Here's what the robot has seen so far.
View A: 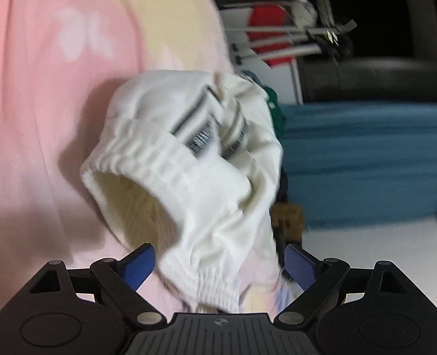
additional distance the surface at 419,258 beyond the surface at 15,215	169cm.
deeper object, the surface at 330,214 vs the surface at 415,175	The surface at 330,214.
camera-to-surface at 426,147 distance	166cm.
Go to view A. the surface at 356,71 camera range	174cm.
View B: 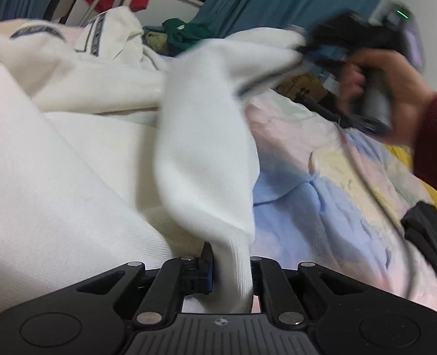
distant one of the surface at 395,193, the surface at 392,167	The surface at 392,167.
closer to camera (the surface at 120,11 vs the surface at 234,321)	The surface at 234,321.
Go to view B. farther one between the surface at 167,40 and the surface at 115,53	The surface at 167,40.
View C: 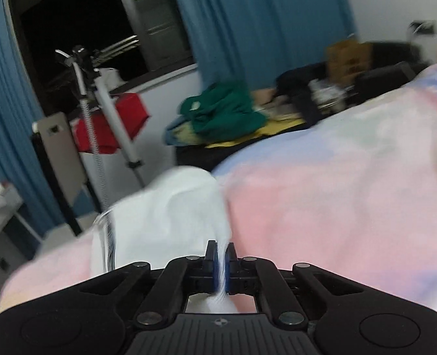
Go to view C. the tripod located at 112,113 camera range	96cm.
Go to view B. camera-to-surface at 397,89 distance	19cm.
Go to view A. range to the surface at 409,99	168cm.
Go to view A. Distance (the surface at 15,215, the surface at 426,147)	260cm.
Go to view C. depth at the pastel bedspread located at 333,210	27cm.
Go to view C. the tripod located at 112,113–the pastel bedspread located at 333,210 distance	97cm.
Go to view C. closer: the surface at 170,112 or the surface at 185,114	The surface at 185,114.
